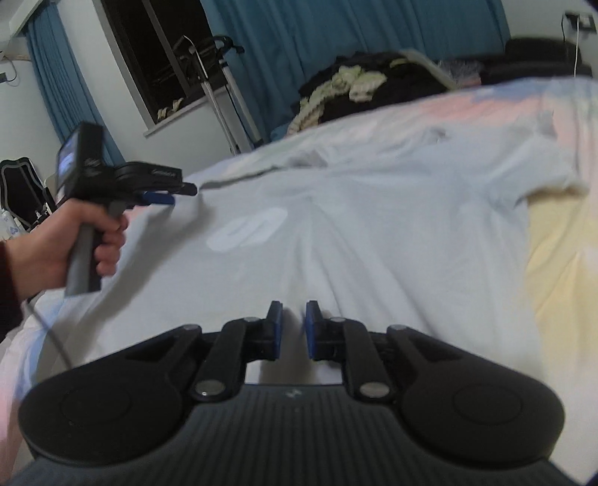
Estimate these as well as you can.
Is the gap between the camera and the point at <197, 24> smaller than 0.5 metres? no
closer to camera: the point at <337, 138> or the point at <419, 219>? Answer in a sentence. The nearer to the camera, of the point at <337, 138> and the point at <419, 219>, is the point at <419, 219>.
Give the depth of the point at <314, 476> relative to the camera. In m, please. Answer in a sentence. The point at <314, 476> appears at a camera distance of 0.034 metres.
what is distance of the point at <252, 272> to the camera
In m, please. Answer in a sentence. Looking through the camera, the point at <252, 272> is about 0.240 metres away.
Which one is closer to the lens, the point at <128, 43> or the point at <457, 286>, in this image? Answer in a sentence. Measured from the camera, the closer of the point at <128, 43> and the point at <457, 286> is the point at <457, 286>.
